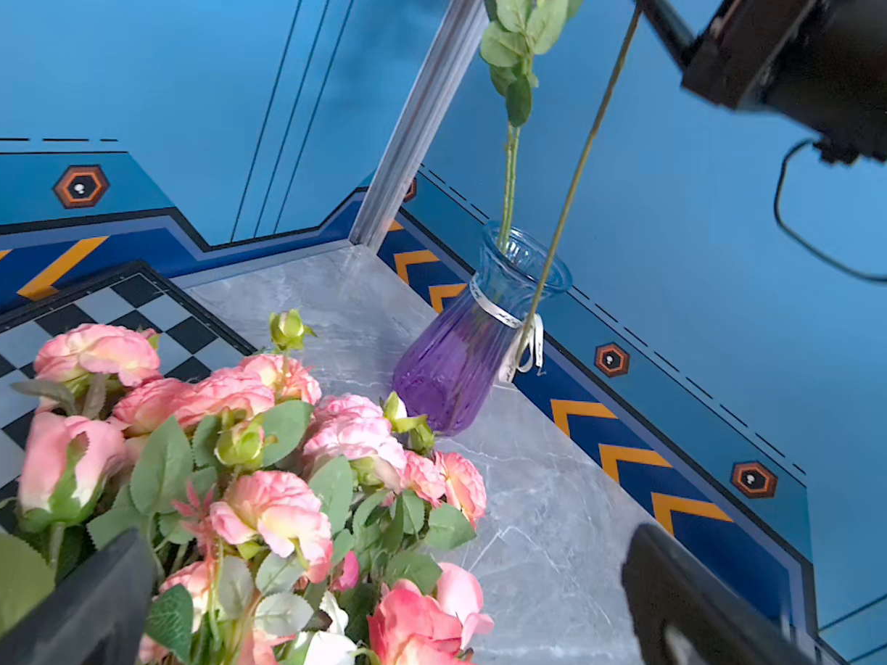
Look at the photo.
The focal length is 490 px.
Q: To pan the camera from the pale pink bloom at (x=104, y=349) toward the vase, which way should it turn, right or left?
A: right
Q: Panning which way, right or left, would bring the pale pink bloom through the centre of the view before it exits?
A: left
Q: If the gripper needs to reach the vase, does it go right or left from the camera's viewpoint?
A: right
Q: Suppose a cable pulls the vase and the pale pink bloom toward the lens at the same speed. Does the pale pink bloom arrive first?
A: yes
